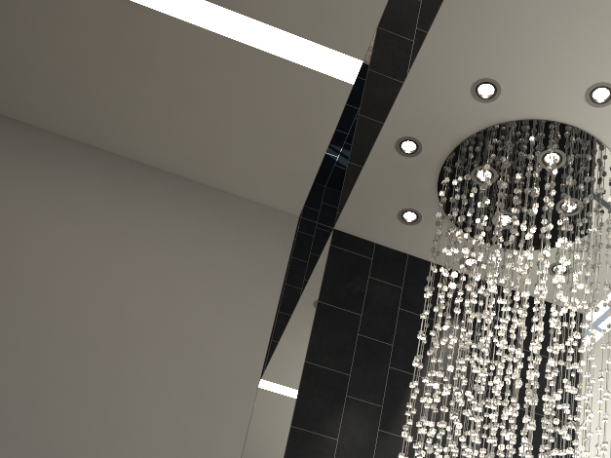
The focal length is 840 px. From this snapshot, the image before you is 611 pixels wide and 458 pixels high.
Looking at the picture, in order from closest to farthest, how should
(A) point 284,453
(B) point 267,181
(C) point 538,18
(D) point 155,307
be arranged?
(C) point 538,18 < (A) point 284,453 < (D) point 155,307 < (B) point 267,181

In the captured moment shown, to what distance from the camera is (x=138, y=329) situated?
6.14m

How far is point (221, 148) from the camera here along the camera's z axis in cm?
673

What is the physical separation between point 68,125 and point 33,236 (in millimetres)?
965

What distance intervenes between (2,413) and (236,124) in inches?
104

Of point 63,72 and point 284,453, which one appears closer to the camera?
point 284,453

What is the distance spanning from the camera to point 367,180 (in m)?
6.68

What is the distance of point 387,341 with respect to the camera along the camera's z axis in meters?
6.66

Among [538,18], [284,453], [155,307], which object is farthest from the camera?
[155,307]

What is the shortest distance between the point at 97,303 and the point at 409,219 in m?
2.51

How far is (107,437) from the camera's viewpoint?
18.3ft

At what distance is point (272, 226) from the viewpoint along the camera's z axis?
7003 mm

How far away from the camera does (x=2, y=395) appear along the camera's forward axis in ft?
18.3

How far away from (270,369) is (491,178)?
212 cm

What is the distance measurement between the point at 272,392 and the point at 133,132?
7.32 feet

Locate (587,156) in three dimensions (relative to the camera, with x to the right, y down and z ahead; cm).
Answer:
(187, -46, 589)

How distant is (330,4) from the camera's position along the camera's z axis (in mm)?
5632

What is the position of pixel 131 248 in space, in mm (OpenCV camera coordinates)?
(-1307, 155, 6525)

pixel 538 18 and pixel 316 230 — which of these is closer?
pixel 538 18

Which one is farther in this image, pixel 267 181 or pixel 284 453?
pixel 267 181

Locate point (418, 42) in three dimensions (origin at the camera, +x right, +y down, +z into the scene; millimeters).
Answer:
(700, -1103, 5704)

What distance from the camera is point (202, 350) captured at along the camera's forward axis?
6179 millimetres

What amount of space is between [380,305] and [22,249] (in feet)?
8.96
